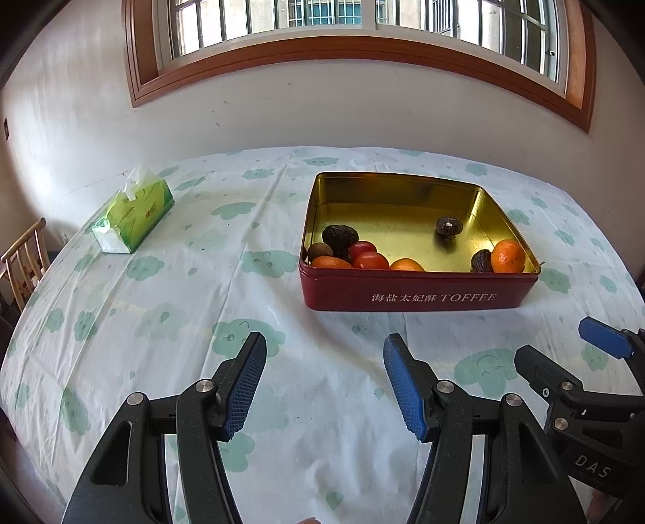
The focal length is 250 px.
1. What depth would a depth sensor at the camera report for point x=237, y=75 in centimeters?
Approx. 48.5 centimeters.
2. What is the direct line distance between point x=282, y=404 and point x=298, y=346 in centimeters?
Approx. 5.0 centimeters.
3. the depth at point x=421, y=231 in centimeters?
Approx. 29.4 centimeters.
4. What's the depth to point x=302, y=192 in centimeters?
Approx. 36.9 centimeters.
5. Tell me how far into the scene point x=134, y=352 sits, measured from the camera. Answer in centimeters.
Approx. 18.4 centimeters.
6. Please estimate how far point x=134, y=352 lies from point x=386, y=156. Answer in centimeters.
Approx. 53.6 centimeters.
7. I want to know how far point x=386, y=156 is from the camera. Answer in centimeters.
Approx. 46.6 centimeters.
8. How far away does point x=298, y=346 sit from the point where this was shot in centimeters?
Approx. 19.4 centimeters.
